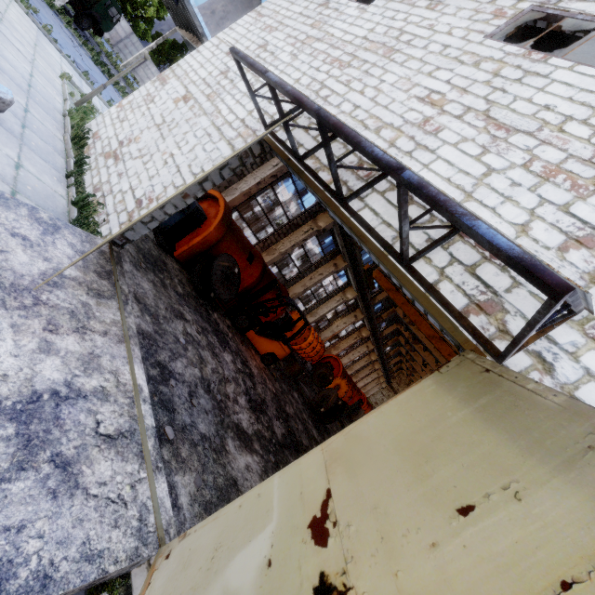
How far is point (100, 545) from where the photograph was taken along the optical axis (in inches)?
111

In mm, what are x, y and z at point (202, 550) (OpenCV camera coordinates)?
(-874, 2324, 2729)

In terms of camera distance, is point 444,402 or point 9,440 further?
point 9,440

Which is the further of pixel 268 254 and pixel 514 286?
pixel 268 254

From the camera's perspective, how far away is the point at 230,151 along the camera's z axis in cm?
630

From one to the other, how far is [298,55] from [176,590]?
970cm

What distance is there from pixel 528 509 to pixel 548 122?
485 centimetres

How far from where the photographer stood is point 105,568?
2725 mm

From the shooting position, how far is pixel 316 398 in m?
14.8

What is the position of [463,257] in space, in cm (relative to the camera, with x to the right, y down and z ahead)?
(199, -47, 358)

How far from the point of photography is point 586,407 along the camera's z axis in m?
1.83

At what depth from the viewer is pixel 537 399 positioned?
2.08 meters

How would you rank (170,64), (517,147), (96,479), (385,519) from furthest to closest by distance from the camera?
(170,64) > (517,147) > (96,479) > (385,519)

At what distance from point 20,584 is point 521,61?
8601mm

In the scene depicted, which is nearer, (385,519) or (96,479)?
(385,519)

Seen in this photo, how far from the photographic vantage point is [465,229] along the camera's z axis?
215 cm

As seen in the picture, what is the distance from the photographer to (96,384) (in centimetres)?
386

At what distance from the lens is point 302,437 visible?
1051 centimetres

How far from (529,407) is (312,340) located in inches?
671

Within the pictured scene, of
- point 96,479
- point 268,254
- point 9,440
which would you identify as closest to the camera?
point 9,440

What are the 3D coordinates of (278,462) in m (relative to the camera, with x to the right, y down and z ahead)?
(-0.47, 4.06, 7.33)

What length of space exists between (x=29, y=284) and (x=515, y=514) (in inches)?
219

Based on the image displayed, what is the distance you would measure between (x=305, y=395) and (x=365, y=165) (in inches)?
505
